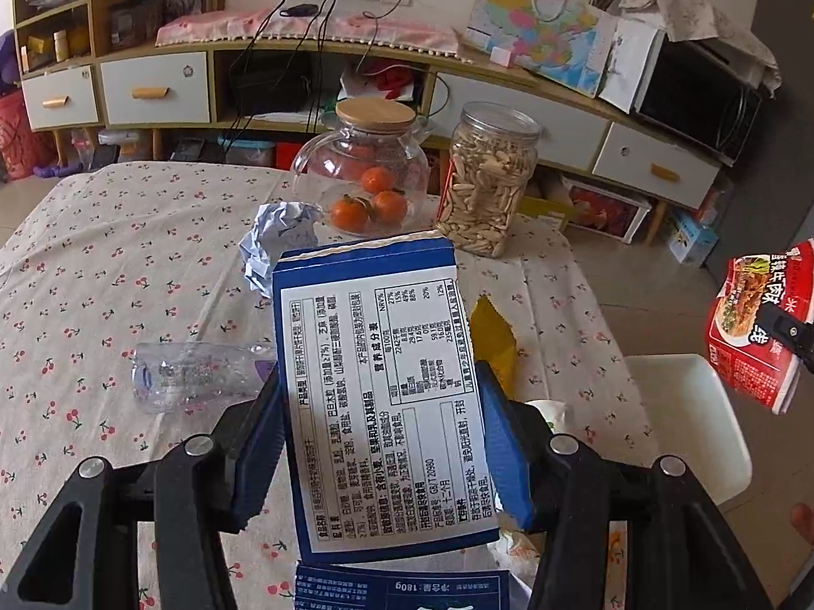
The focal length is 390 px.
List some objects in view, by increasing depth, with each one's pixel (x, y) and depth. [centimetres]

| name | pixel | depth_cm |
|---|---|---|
| clear plastic bottle | [168, 377] | 25.8 |
| crumpled paper ball | [278, 227] | 31.0 |
| yellow wrapper | [493, 340] | 31.2 |
| jar of peanuts | [493, 154] | 35.5 |
| glass jar with lid | [377, 161] | 38.5 |
| orange fruit | [375, 180] | 39.4 |
| orange fruit | [348, 214] | 40.9 |
| orange fruit | [389, 208] | 41.8 |

